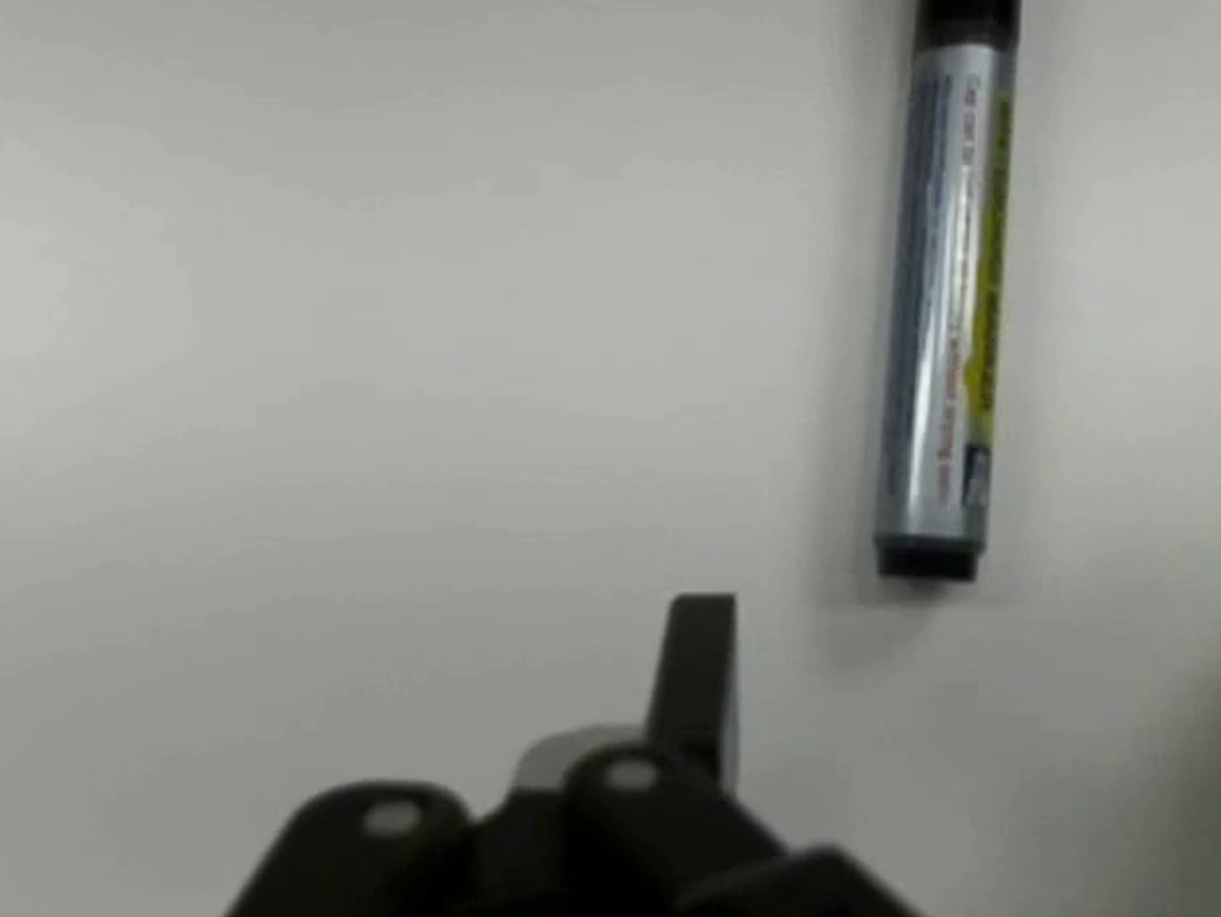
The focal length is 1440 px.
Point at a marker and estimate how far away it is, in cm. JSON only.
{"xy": [951, 252], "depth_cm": 24.1}
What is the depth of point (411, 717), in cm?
25.0
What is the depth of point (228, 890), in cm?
24.8
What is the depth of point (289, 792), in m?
0.249
